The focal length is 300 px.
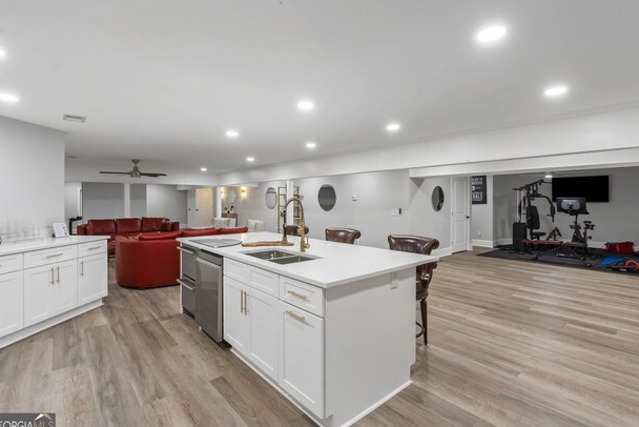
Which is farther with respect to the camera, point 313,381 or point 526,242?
point 526,242

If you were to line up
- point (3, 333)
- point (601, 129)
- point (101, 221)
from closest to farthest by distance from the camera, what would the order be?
point (3, 333)
point (601, 129)
point (101, 221)

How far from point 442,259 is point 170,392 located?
20.1 feet

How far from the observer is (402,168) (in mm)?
5637

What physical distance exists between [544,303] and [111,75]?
537 centimetres

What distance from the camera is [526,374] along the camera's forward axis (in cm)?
230

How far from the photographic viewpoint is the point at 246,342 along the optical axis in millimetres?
2395

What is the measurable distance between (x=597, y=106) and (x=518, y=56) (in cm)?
202

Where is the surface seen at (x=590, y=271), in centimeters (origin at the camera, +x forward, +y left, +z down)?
(563, -510, 110)

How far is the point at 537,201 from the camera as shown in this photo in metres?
9.08

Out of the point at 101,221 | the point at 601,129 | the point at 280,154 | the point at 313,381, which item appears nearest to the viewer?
the point at 313,381

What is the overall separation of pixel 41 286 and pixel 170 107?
226 cm

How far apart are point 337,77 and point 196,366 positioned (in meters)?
2.64

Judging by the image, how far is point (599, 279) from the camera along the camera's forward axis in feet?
16.7

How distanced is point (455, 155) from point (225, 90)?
12.0 feet

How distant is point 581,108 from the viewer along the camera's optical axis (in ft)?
11.1

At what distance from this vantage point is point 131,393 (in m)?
2.10

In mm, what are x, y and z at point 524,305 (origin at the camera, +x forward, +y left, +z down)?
(3830, -2625, 1173)

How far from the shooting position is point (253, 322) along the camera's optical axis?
7.52ft

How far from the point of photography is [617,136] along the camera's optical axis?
340cm

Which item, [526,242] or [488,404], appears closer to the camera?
[488,404]

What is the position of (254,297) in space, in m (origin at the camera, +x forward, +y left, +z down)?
(2.27, 0.48, 0.62)

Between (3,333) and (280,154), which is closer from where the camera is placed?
(3,333)
